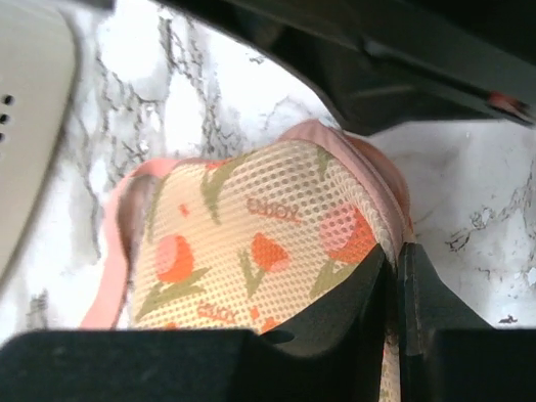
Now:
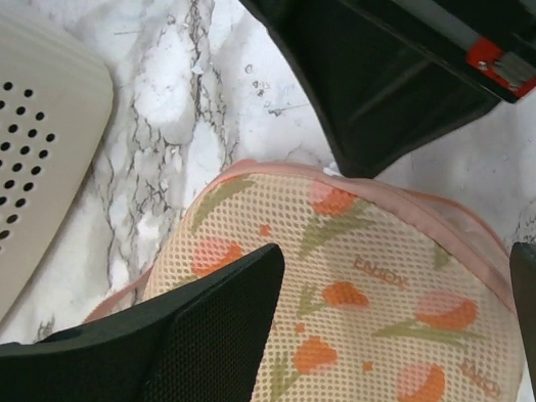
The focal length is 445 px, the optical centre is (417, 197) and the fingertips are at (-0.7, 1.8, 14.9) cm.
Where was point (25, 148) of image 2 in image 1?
out of view
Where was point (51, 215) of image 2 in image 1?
[25, 185]
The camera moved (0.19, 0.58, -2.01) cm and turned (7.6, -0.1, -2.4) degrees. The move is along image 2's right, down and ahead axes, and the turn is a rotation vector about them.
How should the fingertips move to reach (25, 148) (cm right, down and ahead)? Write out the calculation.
Same point in image 1: out of view, so can't triangulate
Depth ~ 24.5 cm
Right of the camera ~ -21.9 cm
Down from the camera ~ -2.7 cm
Offset = (right, down, depth) - fingertips = (-21.9, -2.7, 24.5) - (-0.7, 1.8, 14.9) = (-21.2, -4.5, 9.6) cm
Would closing now pinch that exact spot? no
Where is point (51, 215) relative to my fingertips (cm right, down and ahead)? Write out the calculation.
Same point in image 1: (25, 185)
Lens distortion: small
With the camera's turn undone = (25, 185) rotated by (-7.6, 0.1, 2.4) degrees = (25, 228)
Shift in x = 25 - 51 = -26 px
Pixels from centre = 25 - 417 = -392 px
Depth = (focal length * move right - pixels from centre * move ahead) / shift = (445 * 0.19 - (-392) * (-2.01)) / (-26) = (84.55 - 787.92) / (-26) = -703.37 / (-26) = 27.1 cm
Right of the camera ~ -22.6 cm
Down from the camera ~ 1.1 cm
Offset = (right, down, depth) - fingertips = (-22.6, 1.1, 27.1) - (-0.7, 1.8, 14.9) = (-21.9, -0.7, 12.2) cm
Would closing now pinch that exact spot? no
